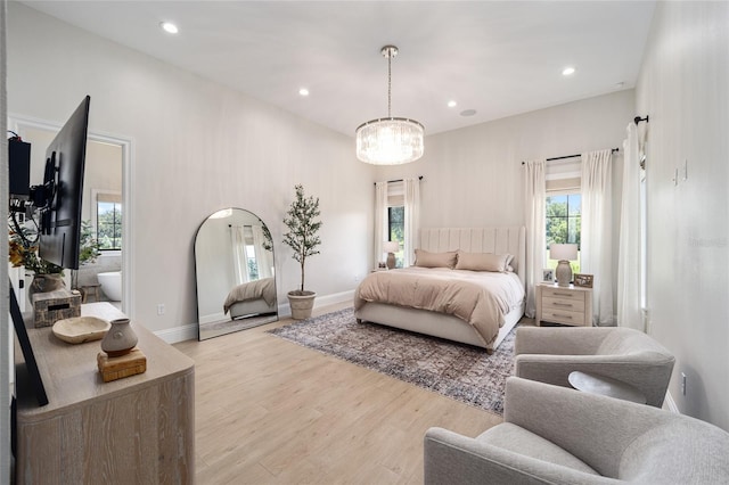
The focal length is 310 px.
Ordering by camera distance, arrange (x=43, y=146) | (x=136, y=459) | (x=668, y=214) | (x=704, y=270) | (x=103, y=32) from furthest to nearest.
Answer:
(x=43, y=146) > (x=103, y=32) > (x=668, y=214) > (x=704, y=270) > (x=136, y=459)

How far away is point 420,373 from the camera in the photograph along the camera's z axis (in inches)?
108

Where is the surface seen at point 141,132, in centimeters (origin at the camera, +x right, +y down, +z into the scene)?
(-239, -118, 329)

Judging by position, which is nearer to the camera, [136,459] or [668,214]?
[136,459]

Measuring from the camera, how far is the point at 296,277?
4961 millimetres

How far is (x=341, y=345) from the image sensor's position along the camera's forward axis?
341 cm

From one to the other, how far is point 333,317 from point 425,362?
75.3 inches

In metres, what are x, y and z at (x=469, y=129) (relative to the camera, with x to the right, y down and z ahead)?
(1.82, -1.96, 5.30)

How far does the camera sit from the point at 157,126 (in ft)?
11.2

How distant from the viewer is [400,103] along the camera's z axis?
14.5 ft

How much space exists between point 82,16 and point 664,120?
491cm

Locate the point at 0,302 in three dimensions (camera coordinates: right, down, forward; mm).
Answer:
(-692, 114, 583)

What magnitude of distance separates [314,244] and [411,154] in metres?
2.17

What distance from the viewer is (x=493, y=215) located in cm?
506

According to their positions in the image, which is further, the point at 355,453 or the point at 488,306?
the point at 488,306

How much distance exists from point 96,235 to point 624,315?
24.7ft

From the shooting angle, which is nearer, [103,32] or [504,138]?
[103,32]

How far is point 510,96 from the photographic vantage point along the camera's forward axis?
4.16 m

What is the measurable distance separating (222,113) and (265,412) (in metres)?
3.59

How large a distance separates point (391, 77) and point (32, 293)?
375 cm

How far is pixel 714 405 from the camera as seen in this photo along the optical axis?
1.36 meters

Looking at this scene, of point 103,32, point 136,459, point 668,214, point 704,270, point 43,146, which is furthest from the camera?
point 43,146

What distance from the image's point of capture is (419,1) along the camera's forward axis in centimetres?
251
